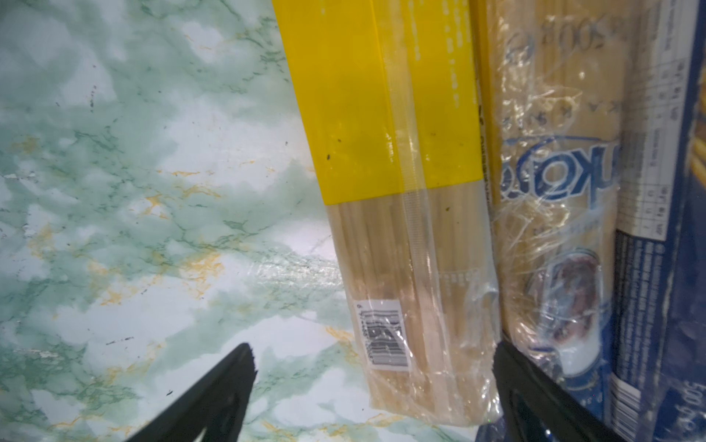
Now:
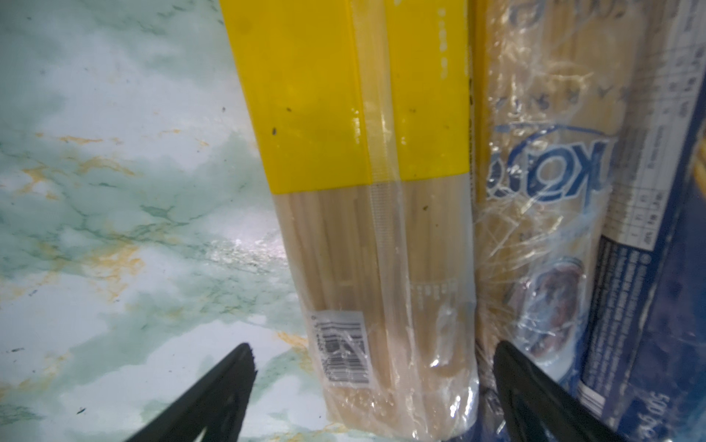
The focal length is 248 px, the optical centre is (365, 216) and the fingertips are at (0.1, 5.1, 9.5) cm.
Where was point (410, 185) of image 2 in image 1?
[434, 191]
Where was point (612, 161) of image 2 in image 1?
[615, 162]
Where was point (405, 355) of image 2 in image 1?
[438, 339]
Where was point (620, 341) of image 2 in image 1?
[647, 330]
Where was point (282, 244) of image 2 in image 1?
[332, 246]
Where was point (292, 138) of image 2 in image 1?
[341, 161]
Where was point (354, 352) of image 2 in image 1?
[393, 337]
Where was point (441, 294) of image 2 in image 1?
[465, 281]
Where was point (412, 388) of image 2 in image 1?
[446, 370]
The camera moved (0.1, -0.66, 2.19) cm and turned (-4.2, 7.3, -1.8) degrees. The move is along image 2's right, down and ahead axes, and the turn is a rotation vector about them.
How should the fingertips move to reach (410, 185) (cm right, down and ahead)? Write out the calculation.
In image 1: (434, 191)
Lens distortion: small
With the camera's turn undone = (434, 191) rotated by (4.2, -7.3, 1.8) degrees = (402, 175)
Parallax in y = 175 − 185 = -10 px
Pixels from centre = 175 − 216 = -41 px
Depth = (focal length × move down − pixels from centre × move ahead) / parallax = (248 × (-0.66) − (-41) × 2.19) / (-10) = (-163.68 − (-89.79)) / (-10) = -73.89 / (-10) = 7.4 cm
Right of the camera = (x − centre x) × depth / focal length = (410 − 365) × 7.4 / 248 = 1.3 cm
Down from the camera = (y − centre y) × depth / focal length = (185 − 216) × 7.4 / 248 = -0.9 cm
From the fingertips = (right, down, depth) − fingertips = (1.3, -0.9, 7.4) − (0.1, 5.1, 9.5) = (1.2, -6.0, -2.1) cm
Would closing now pinch that exact spot? no
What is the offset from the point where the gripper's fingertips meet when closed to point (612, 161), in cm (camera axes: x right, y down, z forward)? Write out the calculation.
In image 1: (615, 162)
Lens distortion: small
With the camera's turn undone = (615, 162) rotated by (4.2, -7.3, 1.8) degrees = (563, 156)
Parallax in x = 563 − 612 = -49 px
Pixels from centre = 563 − 365 = 198 px
Depth = (focal length × move right − pixels from centre × move ahead) / parallax = (248 × 0.1 − 198 × 2.19) / (-49) = (24.8 − 433.62) / (-49) = -408.82 / (-49) = 8.3 cm
Right of the camera ≈ 8.3 cm
Down from the camera ≈ -1.7 cm
From the fingertips = (right, down, depth) − fingertips = (8.3, -1.7, 8.3) − (0.1, 5.1, 9.5) = (8.2, -6.8, -1.2) cm
Would closing now pinch that exact spot? no
